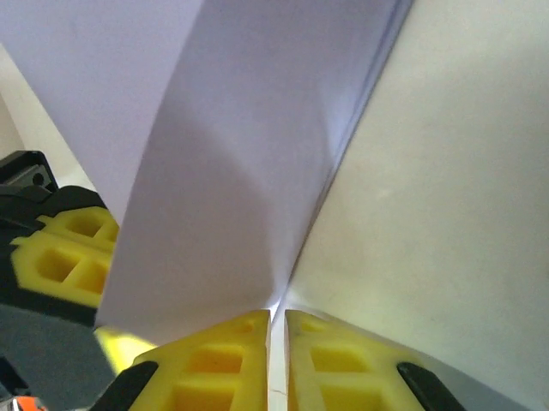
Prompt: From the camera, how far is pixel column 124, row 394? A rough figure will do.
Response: It's roughly 5 centimetres from the lens.

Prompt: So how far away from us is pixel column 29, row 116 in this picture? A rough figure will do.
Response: I'd estimate 38 centimetres.

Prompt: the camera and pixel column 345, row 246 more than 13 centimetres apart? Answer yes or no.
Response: No

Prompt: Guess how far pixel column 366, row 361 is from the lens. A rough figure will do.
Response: Pixel column 366, row 361 sits about 7 centimetres away.

